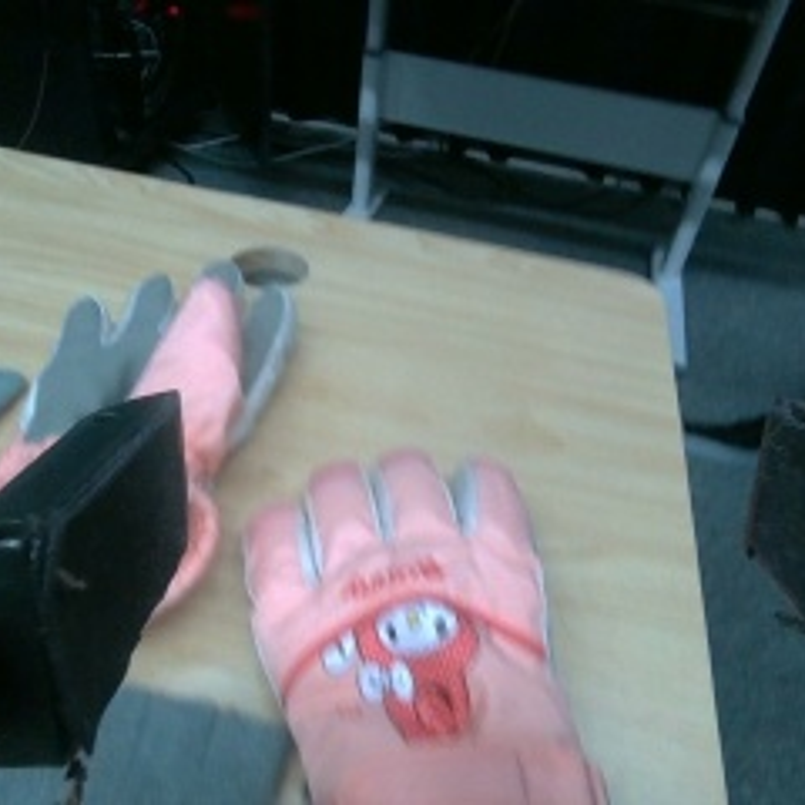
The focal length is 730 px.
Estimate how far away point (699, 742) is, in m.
0.252
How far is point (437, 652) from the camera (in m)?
0.215
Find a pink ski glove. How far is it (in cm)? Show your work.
Position in the image: (394, 565)
Edges: (277, 687), (544, 611)
Apparent size = √((544 − 277)² + (687 − 611)²) = 278 px
Physical size ≈ 8.8 cm
Distance from the camera = focal length × physical size / apparent size = 730 × 8.8 / 278 = 23.1 cm
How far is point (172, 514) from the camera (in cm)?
9.2
